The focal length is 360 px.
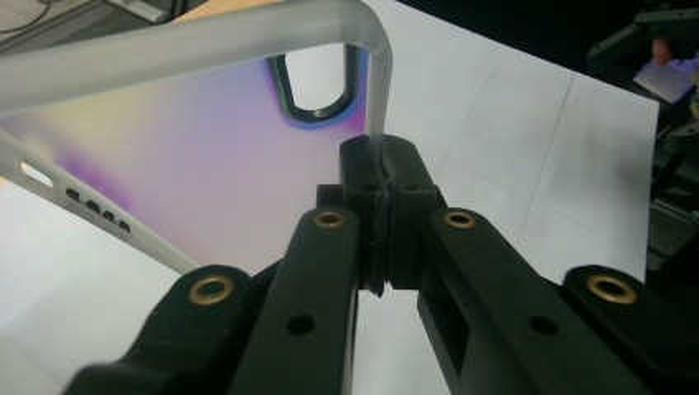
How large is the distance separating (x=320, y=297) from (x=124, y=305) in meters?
0.251

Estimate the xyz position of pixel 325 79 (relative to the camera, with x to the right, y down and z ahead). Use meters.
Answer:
(-0.028, -0.135, 0.409)

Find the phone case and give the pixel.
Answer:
(205, 157)

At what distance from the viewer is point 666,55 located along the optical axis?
287 millimetres

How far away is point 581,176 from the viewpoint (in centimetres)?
37.0

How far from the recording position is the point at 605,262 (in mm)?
314

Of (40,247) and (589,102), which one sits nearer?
(40,247)

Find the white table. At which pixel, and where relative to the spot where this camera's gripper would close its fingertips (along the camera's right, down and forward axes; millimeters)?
[530,165], offset (183, -29, 263)

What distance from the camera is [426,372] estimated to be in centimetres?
24.7

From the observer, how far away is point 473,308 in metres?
0.061

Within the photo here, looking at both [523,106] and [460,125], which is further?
[523,106]

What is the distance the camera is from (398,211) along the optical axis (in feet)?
0.289

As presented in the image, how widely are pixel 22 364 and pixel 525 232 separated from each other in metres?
0.383

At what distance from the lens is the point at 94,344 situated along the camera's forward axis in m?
0.233

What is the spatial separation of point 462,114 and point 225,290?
386 mm

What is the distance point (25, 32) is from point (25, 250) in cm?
167.4

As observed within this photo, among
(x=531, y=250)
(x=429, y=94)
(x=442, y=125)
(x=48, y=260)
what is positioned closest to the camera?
(x=48, y=260)

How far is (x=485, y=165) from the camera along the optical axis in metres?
0.363

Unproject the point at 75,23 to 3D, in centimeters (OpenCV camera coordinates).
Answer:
(-113.6, -72.1, 146.8)
